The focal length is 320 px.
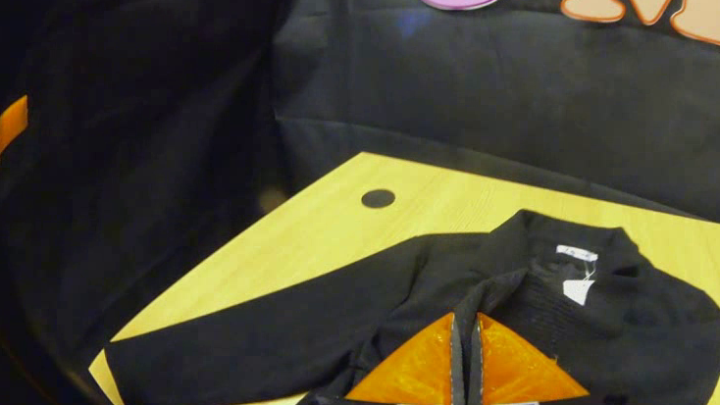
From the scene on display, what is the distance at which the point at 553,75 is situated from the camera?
1.644 feet

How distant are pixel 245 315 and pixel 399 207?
30.1 cm

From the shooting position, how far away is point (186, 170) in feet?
2.705

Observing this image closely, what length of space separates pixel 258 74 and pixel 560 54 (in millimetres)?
824

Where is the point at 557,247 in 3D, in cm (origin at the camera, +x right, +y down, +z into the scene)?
(24.9, 6.7, 35.4)

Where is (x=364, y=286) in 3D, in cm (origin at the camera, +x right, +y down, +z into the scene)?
(0.1, 10.7, 35.8)

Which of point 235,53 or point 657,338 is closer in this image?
point 657,338

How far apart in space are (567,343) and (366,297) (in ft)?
0.703

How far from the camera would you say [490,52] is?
22.24 inches

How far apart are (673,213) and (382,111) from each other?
2.483ft

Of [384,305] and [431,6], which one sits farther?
[431,6]

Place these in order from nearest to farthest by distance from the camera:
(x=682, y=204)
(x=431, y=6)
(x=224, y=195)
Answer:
(x=682, y=204) < (x=431, y=6) < (x=224, y=195)

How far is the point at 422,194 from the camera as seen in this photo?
1.765 feet

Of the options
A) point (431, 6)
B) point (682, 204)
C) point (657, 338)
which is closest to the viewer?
point (657, 338)

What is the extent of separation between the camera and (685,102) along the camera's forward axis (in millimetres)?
329

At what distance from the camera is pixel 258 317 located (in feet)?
1.086

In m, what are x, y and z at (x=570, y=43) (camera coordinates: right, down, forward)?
(0.365, -0.351, 0.444)

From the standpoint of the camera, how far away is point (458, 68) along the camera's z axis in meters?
0.631

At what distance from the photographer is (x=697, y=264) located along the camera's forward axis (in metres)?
0.248

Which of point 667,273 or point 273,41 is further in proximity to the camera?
point 273,41

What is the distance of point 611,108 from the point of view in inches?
17.59

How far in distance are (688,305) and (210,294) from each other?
58.7cm

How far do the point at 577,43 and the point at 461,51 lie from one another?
24.9 centimetres
